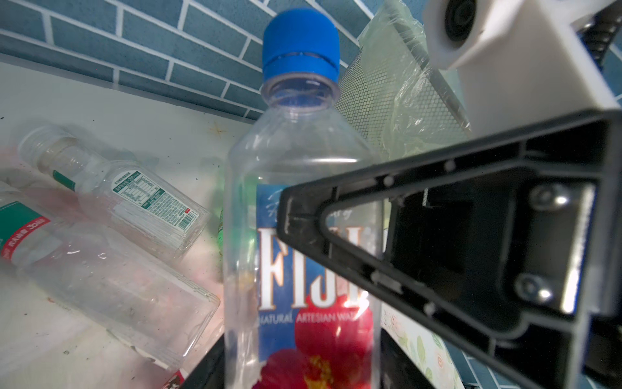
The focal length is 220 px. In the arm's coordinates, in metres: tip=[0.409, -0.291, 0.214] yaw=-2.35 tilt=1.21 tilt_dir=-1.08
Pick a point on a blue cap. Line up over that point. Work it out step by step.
Blue cap: pixel (301, 37)
Where the gripper would land: (301, 339)
Error right in the picture ≈ -0.048 m
Error up in the picture ≈ 0.076 m
Picture right, in the arm's axes = (cos(yaw), sin(yaw)) = (cos(-2.35), sin(-2.35)) = (-0.703, -0.711)
Picture up, in the arm's axes = (-sin(yaw), cos(yaw)) = (0.711, -0.703)
Move = error right × picture right + error up × picture up = -0.048 × (-0.703, -0.711) + 0.076 × (0.711, -0.703) = (0.088, -0.019) m
Target = tip + move = (0.409, -0.291) + (0.088, -0.019) = (0.497, -0.310) m
Distance to move = √(0.088² + (-0.019)²) = 0.090 m
Lined up before moving (within 0.02 m)? 0.090 ≥ 0.02, so no
